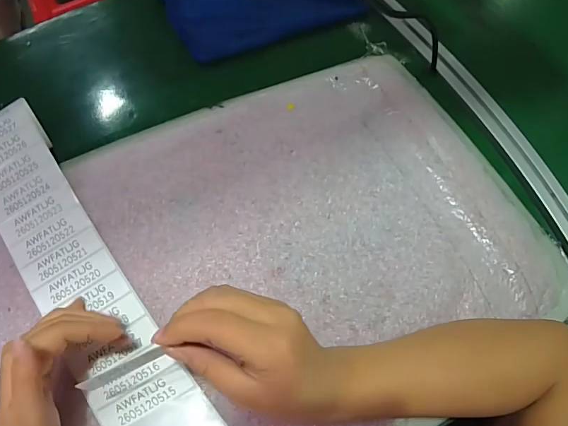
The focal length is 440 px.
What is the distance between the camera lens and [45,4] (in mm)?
1390

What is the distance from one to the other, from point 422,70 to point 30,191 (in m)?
0.42

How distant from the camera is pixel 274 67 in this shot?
449mm

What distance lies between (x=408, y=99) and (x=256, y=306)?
0.968 ft

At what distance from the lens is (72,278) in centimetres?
31.2

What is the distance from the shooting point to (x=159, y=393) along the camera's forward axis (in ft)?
0.91

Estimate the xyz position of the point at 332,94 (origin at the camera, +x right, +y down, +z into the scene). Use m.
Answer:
(0.050, -0.115, 0.417)

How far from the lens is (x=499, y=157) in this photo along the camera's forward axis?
1.359 ft

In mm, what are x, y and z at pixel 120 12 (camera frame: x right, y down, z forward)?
(-201, -255, 484)

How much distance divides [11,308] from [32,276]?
3.2cm

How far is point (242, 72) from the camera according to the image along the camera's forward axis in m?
0.44

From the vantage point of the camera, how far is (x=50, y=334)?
0.734ft

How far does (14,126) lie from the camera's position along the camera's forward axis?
12.93 inches

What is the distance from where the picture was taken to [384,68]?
1.476ft

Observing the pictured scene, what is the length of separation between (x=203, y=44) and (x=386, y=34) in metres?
0.23

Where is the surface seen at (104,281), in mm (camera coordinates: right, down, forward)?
(-137, 55, 316)
